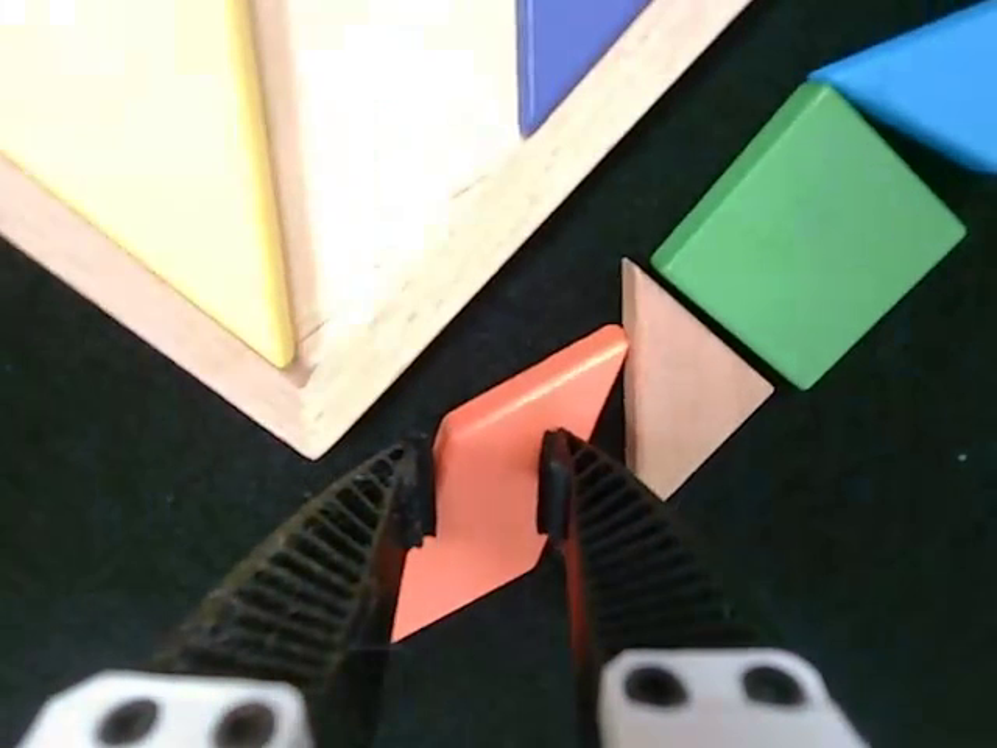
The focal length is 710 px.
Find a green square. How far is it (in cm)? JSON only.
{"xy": [818, 229], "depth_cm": 11.2}
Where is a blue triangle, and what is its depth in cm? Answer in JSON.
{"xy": [926, 81], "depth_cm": 10.3}
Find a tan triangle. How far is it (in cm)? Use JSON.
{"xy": [690, 390], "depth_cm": 12.3}
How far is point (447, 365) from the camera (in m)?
0.124
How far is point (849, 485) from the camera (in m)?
0.136
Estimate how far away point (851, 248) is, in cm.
11.3
